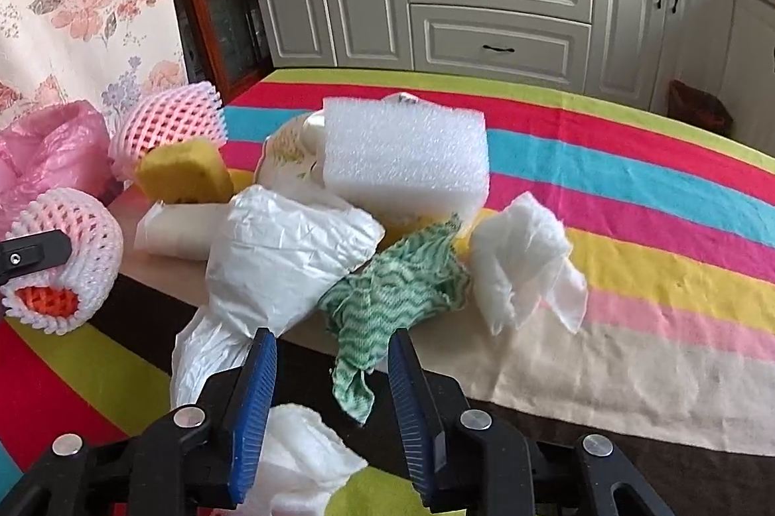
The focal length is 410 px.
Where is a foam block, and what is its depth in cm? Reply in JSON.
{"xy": [407, 158], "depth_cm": 19.4}
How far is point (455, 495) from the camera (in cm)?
6.4
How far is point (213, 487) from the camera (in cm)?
6.4
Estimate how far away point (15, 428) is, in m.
0.184
